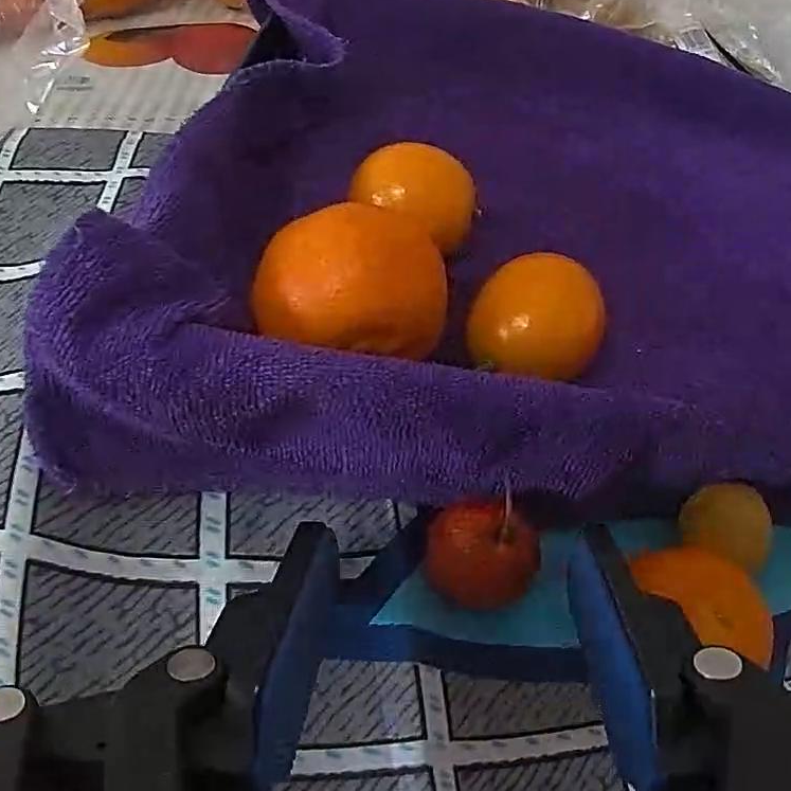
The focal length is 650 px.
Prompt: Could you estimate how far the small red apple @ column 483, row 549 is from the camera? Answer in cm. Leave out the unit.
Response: 12.0

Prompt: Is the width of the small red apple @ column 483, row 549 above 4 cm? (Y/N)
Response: N

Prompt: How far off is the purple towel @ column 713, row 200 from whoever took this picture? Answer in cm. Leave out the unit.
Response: 24.4

